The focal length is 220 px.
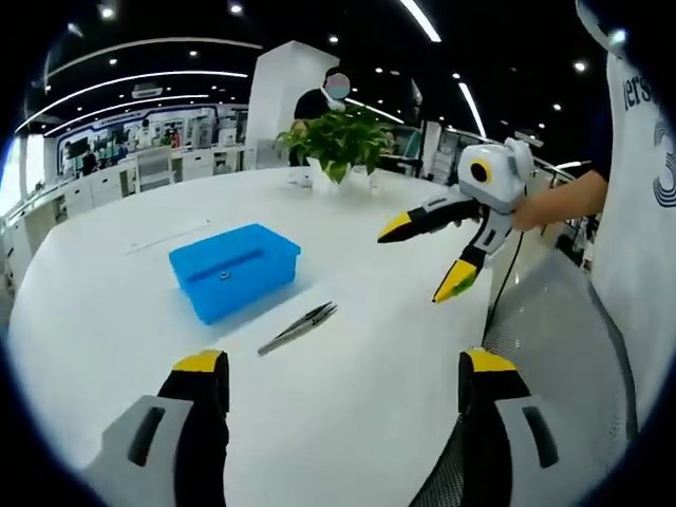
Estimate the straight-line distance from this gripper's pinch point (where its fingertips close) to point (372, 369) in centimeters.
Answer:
12.1

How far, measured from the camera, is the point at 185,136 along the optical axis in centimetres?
314.2

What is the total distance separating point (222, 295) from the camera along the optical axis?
0.230m

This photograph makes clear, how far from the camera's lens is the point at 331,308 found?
0.288 metres

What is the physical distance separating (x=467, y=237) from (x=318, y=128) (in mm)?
607

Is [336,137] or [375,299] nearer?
[375,299]

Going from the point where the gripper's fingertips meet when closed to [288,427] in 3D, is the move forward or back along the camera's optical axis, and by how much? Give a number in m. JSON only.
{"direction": "forward", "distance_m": 0.030}

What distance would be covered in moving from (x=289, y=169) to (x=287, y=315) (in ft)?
3.706

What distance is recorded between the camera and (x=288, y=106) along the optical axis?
2.512 meters

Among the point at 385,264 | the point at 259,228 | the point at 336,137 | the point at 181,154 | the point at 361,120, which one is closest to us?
the point at 259,228

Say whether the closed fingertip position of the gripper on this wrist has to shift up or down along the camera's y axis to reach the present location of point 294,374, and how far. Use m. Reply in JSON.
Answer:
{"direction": "down", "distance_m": 0.061}

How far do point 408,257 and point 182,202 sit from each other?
2.262 feet

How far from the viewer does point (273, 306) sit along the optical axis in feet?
0.911

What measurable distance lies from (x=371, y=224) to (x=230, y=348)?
46.5 cm

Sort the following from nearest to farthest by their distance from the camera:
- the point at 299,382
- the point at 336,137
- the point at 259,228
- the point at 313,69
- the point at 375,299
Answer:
the point at 299,382 → the point at 375,299 → the point at 259,228 → the point at 336,137 → the point at 313,69

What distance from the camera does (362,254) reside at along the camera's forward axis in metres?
0.434

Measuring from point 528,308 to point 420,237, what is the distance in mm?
350

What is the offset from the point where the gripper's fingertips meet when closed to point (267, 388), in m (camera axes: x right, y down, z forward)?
(-0.073, 0.069, 0.062)

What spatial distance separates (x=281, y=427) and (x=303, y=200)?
2.123 ft

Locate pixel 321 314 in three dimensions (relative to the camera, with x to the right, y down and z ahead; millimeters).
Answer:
(-25, 76, 277)

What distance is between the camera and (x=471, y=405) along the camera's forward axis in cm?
6.0

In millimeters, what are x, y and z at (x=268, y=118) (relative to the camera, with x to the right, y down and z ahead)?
(-1005, -1899, 2572)

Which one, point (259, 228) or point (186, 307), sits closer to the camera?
point (186, 307)

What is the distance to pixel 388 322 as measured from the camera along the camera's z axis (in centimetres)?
27.9

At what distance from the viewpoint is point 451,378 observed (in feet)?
0.665

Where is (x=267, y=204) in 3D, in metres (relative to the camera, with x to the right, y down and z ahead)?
(-0.217, -0.150, 0.626)
